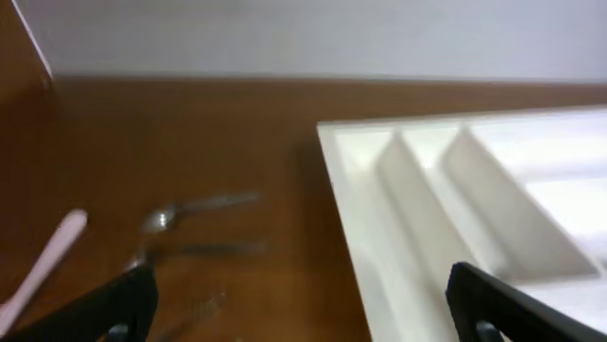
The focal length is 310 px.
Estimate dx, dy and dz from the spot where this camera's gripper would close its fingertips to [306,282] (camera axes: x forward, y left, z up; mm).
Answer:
(168, -3, -61)

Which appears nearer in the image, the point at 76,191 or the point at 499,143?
the point at 76,191

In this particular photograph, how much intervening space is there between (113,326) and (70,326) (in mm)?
15

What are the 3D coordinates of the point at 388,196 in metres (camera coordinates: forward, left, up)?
(0.343, -0.093, -0.027)

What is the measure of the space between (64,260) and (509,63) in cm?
72.1

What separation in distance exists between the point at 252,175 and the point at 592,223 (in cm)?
36.3

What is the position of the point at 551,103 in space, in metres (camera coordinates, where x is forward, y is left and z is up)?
(0.519, -0.421, 0.117)

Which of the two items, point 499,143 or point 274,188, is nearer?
point 274,188

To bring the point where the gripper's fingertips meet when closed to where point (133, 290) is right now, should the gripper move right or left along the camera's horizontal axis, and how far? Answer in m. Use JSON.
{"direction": "left", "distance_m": 0.046}

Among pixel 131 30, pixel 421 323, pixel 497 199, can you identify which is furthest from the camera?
pixel 131 30

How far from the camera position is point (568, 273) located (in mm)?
234

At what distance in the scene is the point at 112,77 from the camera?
1.998 feet

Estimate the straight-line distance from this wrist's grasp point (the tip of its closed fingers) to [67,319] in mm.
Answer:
58

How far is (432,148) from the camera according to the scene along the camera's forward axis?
37.3 cm

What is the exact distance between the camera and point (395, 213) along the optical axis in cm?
32.4

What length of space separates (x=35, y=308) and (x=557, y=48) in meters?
0.800

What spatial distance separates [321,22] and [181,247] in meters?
0.440

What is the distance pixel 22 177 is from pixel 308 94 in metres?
0.418

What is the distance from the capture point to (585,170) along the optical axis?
1.220 ft

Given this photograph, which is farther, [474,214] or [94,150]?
[94,150]

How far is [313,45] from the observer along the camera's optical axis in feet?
1.851

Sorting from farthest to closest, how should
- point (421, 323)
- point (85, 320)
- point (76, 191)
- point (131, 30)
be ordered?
point (131, 30) > point (76, 191) > point (421, 323) > point (85, 320)

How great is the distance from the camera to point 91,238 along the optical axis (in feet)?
0.981

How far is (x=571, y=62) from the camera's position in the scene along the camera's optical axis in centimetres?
55.6

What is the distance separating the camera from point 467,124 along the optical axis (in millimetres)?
366

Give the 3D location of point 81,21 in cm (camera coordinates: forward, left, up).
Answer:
(56.1, 41.2, 27.7)

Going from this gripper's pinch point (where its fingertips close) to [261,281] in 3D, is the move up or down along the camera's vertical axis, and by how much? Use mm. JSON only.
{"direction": "down", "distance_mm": 61}
